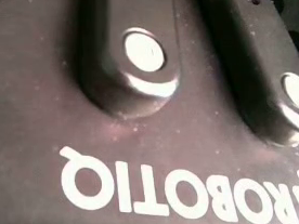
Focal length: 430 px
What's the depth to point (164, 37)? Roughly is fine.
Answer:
approx. 0.08 meters
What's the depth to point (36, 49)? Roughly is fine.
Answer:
approx. 0.07 meters
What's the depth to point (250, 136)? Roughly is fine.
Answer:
approx. 0.09 meters
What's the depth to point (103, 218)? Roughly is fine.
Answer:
approx. 0.06 meters
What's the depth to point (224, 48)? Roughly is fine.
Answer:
approx. 0.09 meters
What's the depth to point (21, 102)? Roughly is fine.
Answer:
approx. 0.07 meters
